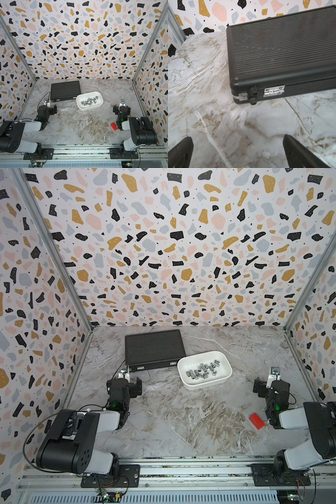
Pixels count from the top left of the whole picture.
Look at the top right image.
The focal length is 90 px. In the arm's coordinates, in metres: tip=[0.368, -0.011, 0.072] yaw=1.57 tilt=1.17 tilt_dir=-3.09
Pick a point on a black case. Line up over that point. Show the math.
Black case: at (294, 51)
Going straight down, the gripper lands at: (243, 151)
Offset right in the picture ≈ 0.101 m
Offset up in the picture ≈ 0.129 m
Picture right, in the arm's axes = (cos(yaw), sin(yaw)) = (cos(1.57), sin(1.57)) = (0.001, 1.000)
Picture up, in the arm's axes = (-sin(yaw), cos(yaw)) = (-1.000, 0.001)
Move = offset right × picture right + offset up × picture up = 0.101 × (0.001, 1.000) + 0.129 × (-1.000, 0.001) = (-0.129, 0.101) m
Target = tip + move = (0.368, -0.011) + (-0.129, 0.101) = (0.239, 0.090) m
Distance to move = √((-0.129)² + 0.101²) = 0.164 m
Lined up to begin with (within 0.02 m)? 0.164 ≥ 0.02, so no
